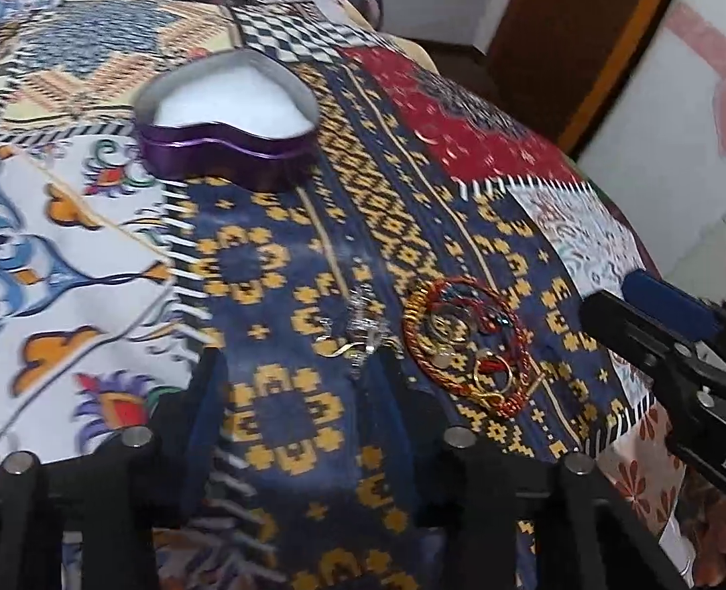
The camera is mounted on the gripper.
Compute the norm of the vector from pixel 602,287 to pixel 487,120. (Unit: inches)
6.2 in.
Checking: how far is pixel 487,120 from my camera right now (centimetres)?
29.0 cm.
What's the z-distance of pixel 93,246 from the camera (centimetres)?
15.3 cm.
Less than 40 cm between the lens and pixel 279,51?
Yes.
